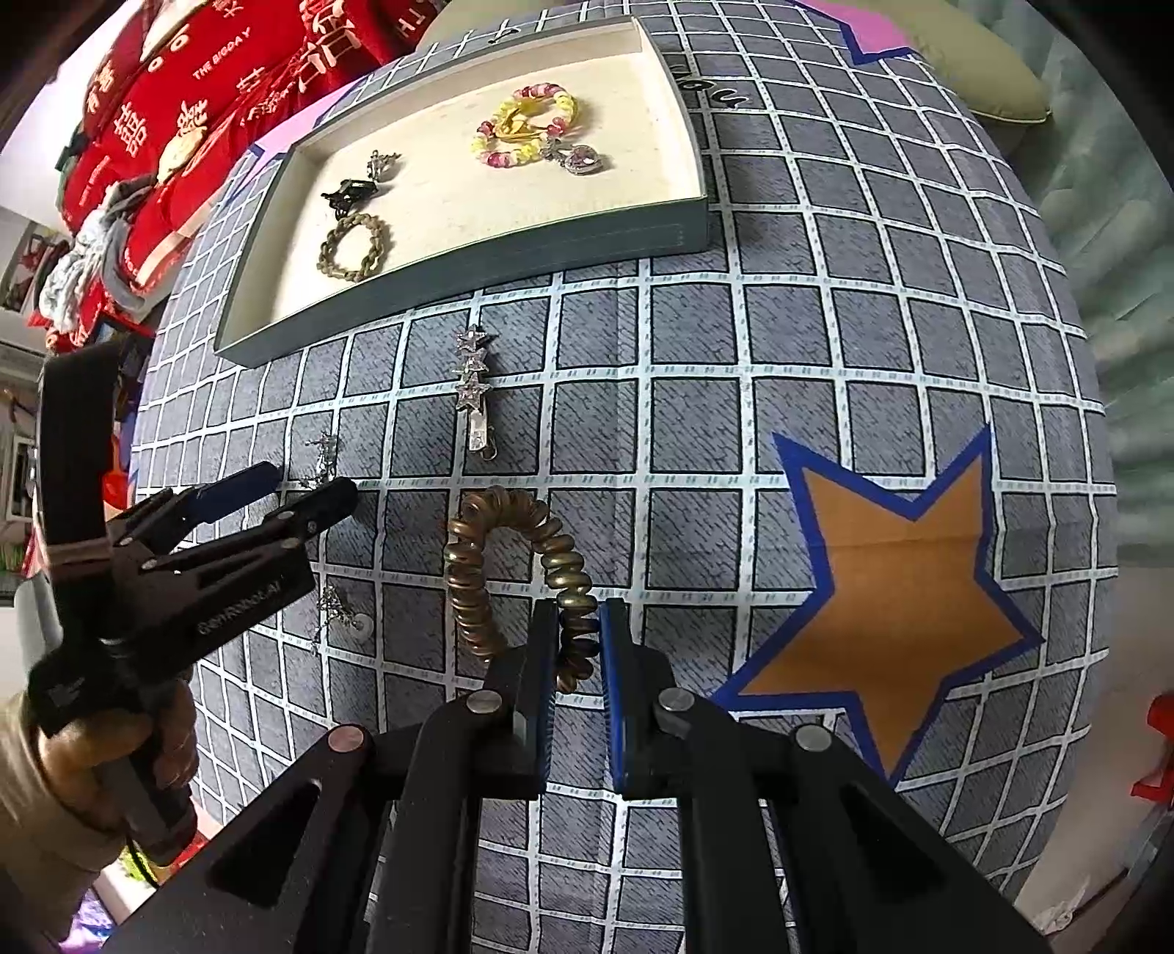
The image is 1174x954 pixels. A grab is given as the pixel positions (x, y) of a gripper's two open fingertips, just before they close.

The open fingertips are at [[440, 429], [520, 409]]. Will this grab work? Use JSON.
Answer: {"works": true}

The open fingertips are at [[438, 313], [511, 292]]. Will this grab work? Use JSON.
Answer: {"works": false, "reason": "misses"}

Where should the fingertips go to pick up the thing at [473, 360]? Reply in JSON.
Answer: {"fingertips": [[420, 418], [543, 383]]}

